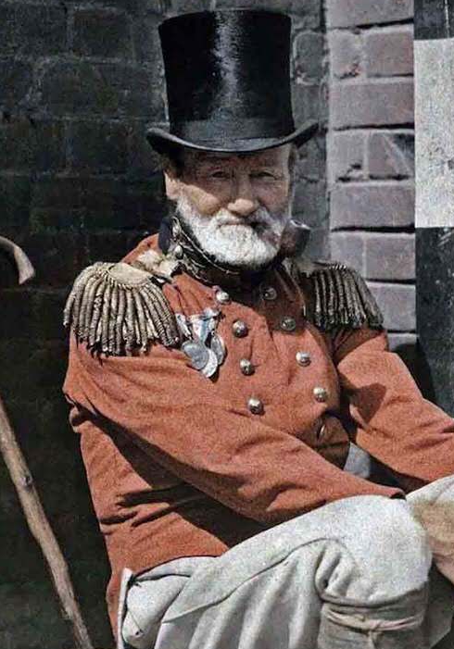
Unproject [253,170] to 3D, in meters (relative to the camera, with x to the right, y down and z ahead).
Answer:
(0.06, -0.34, 4.12)

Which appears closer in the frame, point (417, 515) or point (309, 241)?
point (417, 515)

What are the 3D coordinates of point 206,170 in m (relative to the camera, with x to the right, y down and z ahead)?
(-0.04, -0.33, 4.12)

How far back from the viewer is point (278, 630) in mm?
3841

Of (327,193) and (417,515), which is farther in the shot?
(327,193)

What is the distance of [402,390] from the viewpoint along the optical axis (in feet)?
14.1

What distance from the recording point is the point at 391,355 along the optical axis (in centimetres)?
433

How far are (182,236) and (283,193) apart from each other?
245 mm

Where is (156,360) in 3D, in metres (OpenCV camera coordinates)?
(-0.15, 0.08, 3.93)

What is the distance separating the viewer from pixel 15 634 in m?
4.38

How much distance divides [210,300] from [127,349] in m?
0.27

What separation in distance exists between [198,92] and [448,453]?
0.98 metres

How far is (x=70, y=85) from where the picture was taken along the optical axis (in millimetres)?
4447

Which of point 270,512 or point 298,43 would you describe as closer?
point 270,512

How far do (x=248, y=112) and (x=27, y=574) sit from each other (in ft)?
3.94

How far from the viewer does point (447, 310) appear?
478cm

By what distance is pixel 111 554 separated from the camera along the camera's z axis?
414 cm

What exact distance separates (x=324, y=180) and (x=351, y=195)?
9 centimetres

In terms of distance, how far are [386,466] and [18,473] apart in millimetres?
840

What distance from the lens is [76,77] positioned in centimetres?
445

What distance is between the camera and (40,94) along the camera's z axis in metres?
4.40
